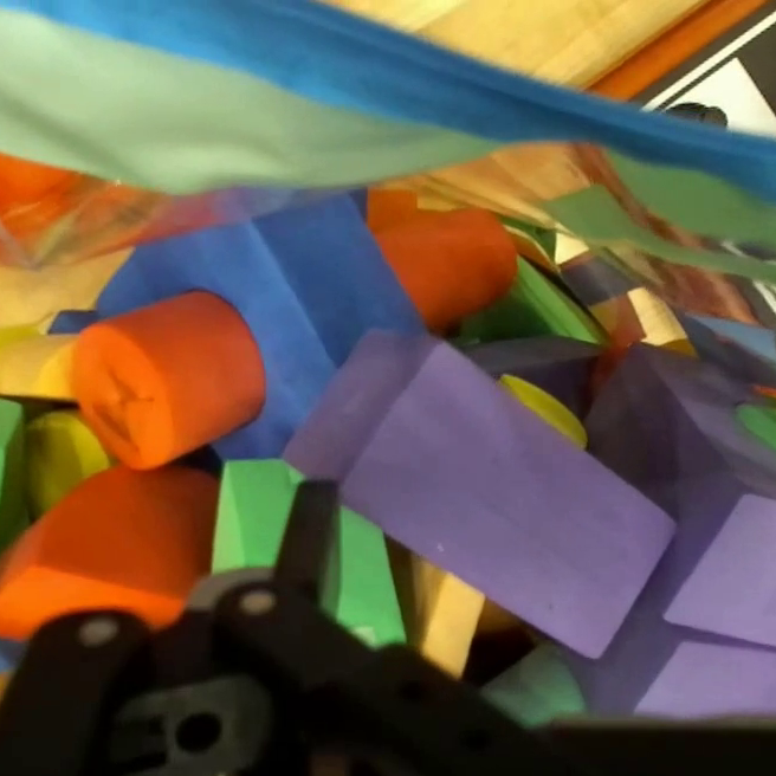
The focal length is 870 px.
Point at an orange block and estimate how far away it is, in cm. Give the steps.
Position in the image: (169, 382)
Edges: (80, 410), (259, 350)
Size in pixels = √((259 - 80)² + (410 - 350)²) = 189 px
Actual size ≈ 4.6 cm
Distance from the camera = focal length × actual size / size in pixels = 870 × 4.6 / 189 = 21.2 cm
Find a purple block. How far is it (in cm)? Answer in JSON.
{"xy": [448, 463], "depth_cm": 17.3}
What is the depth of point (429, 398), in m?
0.170
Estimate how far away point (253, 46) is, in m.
0.096
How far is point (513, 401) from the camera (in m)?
0.175
